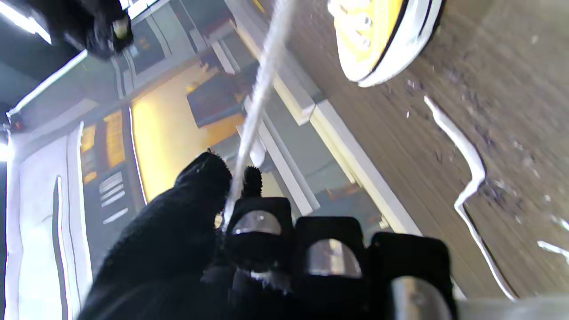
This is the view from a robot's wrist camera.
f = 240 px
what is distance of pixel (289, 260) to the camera 66 mm
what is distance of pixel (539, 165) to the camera 146 mm
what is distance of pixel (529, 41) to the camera 118 mm
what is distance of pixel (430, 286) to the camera 53 mm
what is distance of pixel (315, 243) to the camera 62 mm
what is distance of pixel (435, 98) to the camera 208 mm
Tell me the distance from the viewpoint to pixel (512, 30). 123 mm
